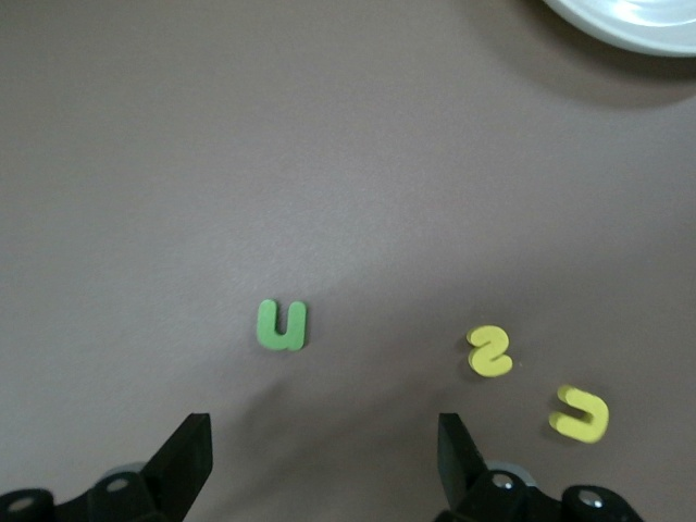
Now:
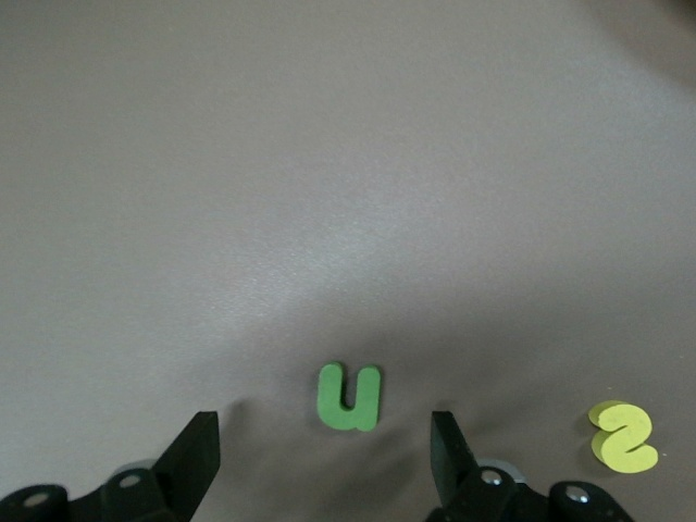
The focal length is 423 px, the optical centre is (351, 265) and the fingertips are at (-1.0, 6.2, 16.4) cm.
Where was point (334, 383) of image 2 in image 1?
[270, 315]
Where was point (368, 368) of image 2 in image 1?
[296, 302]
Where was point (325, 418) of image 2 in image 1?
[263, 341]
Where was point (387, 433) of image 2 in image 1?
[312, 354]
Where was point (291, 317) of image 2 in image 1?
[237, 264]
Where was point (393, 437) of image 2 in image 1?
[317, 358]
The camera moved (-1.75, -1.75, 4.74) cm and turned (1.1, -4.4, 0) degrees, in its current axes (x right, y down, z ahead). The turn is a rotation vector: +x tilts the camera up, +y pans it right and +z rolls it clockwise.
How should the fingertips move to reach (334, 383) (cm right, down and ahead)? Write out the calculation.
In image 1: (270, 315)
Lens distortion: small
Without the rotation = (270, 315) rotated by (-1.1, 4.4, 0) degrees = (303, 323)
Disparity in y = 323 − 383 = -60 px
Pixels from centre = 323 − 265 = 58 px
Depth = (focal length × move down − pixels from centre × move ahead) ÷ disparity = (423 × (-1.75) − 58 × 4.74) ÷ (-60) = (-740.25 − 274.92) ÷ (-60) = -1015.17 ÷ (-60) = 16.9 cm
Right of the camera = (x − centre x) × depth ÷ focal length = (334 − 351) × 16.9 ÷ 423 = -0.7 cm
Down from the camera = (y − centre y) × depth ÷ focal length = (383 − 265) × 16.9 ÷ 423 = 4.7 cm
From the fingertips = (right, down, depth) − fingertips = (-0.7, 4.7, 16.9) − (-1.0, 6.2, 16.4) = (0.3, -1.5, 0.5) cm
Would the fingertips close on that exact spot? maybe
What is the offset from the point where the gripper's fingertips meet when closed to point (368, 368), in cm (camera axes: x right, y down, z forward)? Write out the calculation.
In image 1: (296, 302)
Lens distortion: small
Without the rotation = (296, 302) rotated by (-1.1, 4.4, 0) degrees = (329, 310)
Disparity in y = 310 − 368 = -58 px
Pixels from centre = 310 − 265 = 45 px
Depth = (focal length × move down − pixels from centre × move ahead) ÷ disparity = (423 × (-1.75) − 45 × 4.74) ÷ (-58) = (-740.25 − 213.3) ÷ (-58) = -953.55 ÷ (-58) = 16.4 cm
Right of the camera = (x − centre x) × depth ÷ focal length = (368 − 351) × 16.4 ÷ 423 = 0.7 cm
Down from the camera = (y − centre y) × depth ÷ focal length = (368 − 265) × 16.4 ÷ 423 = 4.0 cm
From the fingertips = (right, down, depth) − fingertips = (0.7, 4.0, 16.4) − (-1.0, 6.2, 16.4) = (1.7, -2.2, 0.0) cm
Would the fingertips close on that exact spot? no
